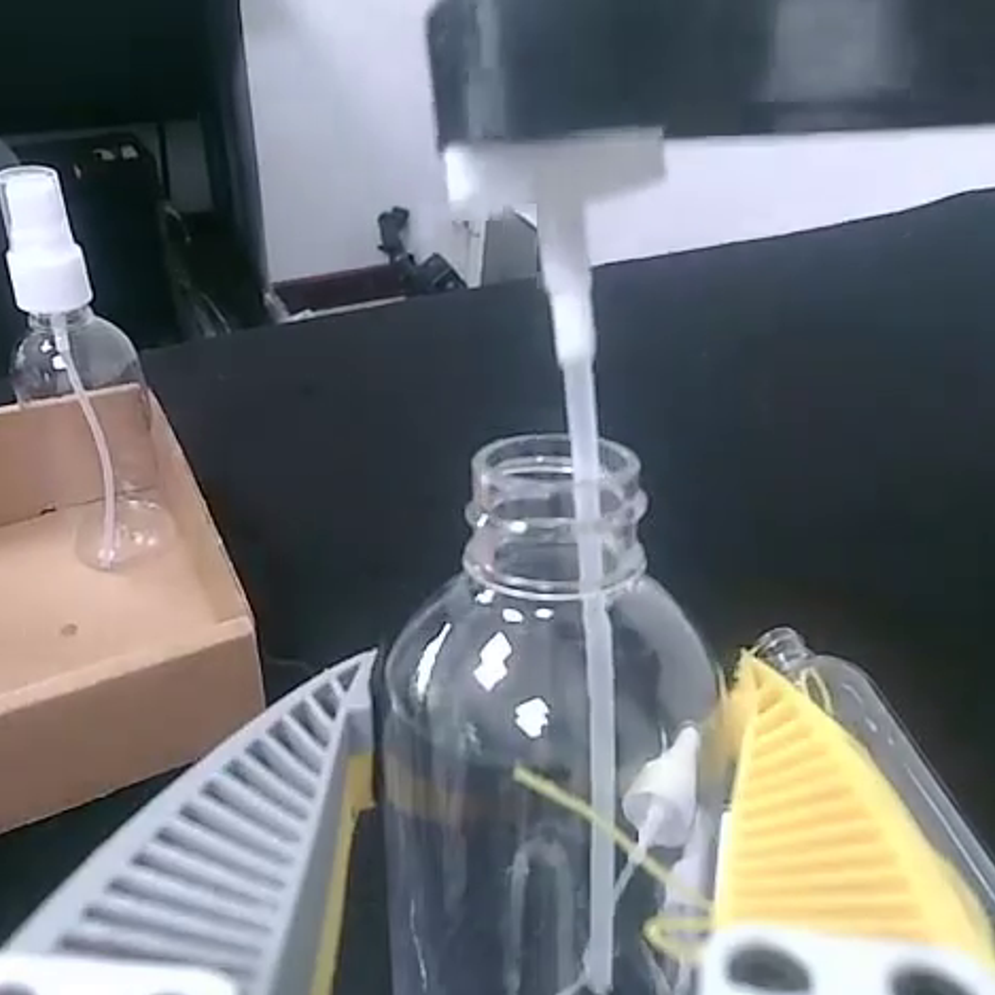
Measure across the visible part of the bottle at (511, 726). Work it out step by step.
Actual size ≈ 3.8 cm
Edges: (382, 726), (703, 726)
Apparent size = 703 - 382 = 321 px
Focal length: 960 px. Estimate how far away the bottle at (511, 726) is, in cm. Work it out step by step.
Distance from the camera = focal length · actual size / apparent size = 960 · 3.8 / 321 = 11.4 cm
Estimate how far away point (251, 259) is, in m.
1.90
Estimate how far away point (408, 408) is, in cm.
50.8
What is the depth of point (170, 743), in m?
0.33
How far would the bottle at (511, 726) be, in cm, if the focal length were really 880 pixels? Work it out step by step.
Distance from the camera = focal length · actual size / apparent size = 880 · 3.8 / 321 = 10.4 cm
